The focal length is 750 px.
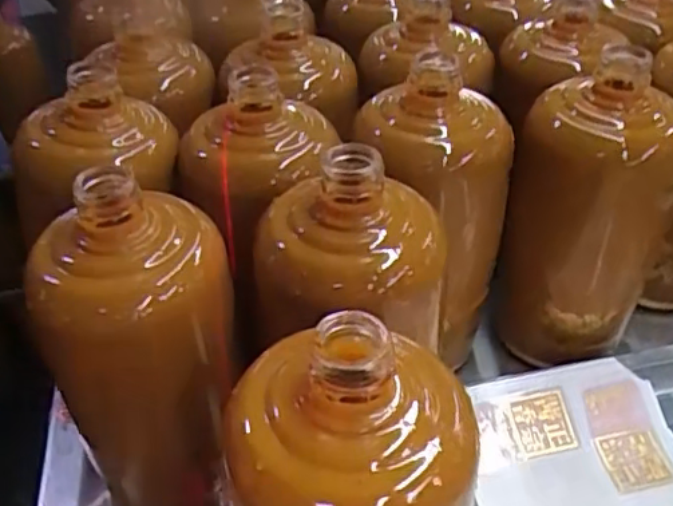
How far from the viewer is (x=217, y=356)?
0.357 m

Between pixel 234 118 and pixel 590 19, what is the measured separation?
236mm

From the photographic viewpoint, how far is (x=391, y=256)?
0.958 ft

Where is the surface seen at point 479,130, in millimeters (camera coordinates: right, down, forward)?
(71, -61, 375)

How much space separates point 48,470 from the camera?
0.412 m

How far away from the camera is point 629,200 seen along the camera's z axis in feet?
1.313

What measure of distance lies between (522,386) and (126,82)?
11.19 inches

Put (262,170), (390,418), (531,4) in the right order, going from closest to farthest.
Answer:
(390,418) < (262,170) < (531,4)

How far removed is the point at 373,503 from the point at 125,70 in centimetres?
30.8

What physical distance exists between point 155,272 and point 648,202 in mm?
264

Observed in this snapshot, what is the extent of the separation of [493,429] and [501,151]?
15.0cm

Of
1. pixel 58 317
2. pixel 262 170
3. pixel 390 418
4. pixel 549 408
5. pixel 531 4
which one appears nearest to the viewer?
pixel 390 418

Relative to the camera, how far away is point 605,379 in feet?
1.404

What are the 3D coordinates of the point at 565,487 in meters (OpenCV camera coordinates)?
(0.119, 0.122, 0.397)

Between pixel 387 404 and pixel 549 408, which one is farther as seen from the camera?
pixel 549 408

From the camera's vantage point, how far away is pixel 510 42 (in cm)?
47.4

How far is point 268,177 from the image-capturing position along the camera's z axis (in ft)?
1.178

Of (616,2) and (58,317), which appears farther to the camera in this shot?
(616,2)

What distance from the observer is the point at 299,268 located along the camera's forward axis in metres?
0.290

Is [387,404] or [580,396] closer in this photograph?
[387,404]

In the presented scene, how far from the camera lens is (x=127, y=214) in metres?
0.290

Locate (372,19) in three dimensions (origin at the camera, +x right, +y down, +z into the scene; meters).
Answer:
(0.026, -0.167, 0.532)

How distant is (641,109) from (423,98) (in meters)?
0.111
